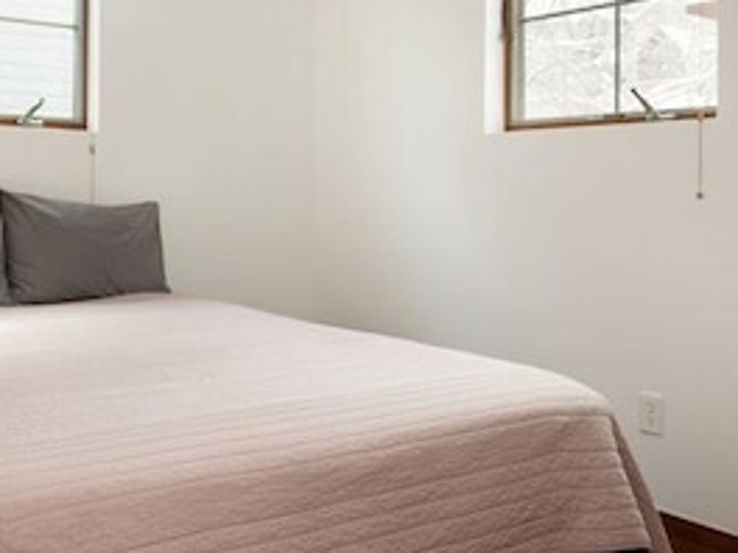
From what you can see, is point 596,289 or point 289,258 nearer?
point 596,289

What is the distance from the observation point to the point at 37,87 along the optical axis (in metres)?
3.19

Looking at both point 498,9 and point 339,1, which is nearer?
point 498,9

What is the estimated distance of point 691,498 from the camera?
105 inches

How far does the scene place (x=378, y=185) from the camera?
11.7 feet

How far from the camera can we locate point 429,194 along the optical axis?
335cm

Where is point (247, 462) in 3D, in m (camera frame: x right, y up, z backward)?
(-0.19, -0.28, -1.38)

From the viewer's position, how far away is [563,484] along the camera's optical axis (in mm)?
1804

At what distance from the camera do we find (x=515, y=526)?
5.70ft

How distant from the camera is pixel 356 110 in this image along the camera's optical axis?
12.0 ft

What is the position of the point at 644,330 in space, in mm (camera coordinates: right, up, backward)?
(783, -146, -2719)

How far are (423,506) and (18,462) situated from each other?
67cm

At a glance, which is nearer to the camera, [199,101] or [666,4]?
[666,4]

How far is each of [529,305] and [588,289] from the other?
0.78ft

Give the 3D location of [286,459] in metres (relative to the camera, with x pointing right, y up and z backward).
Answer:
(-0.13, -0.28, -1.41)

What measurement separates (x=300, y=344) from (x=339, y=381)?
391mm

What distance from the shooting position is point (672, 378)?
8.78ft

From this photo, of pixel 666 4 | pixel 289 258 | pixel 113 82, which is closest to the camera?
pixel 666 4

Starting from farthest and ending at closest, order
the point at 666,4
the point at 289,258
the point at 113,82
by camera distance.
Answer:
the point at 289,258 → the point at 113,82 → the point at 666,4

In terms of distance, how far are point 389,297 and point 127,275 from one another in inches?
40.6

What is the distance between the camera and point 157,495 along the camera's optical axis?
1.27 meters

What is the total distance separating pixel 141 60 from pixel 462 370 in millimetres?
2037

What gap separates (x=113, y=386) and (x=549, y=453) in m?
0.84
